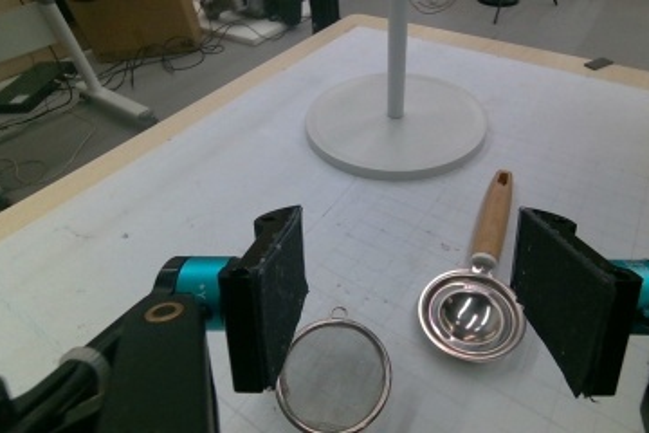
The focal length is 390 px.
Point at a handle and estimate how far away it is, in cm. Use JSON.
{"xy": [496, 202], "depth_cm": 34.2}
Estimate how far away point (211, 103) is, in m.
0.51
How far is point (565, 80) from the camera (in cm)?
53.0
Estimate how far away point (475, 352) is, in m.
0.25
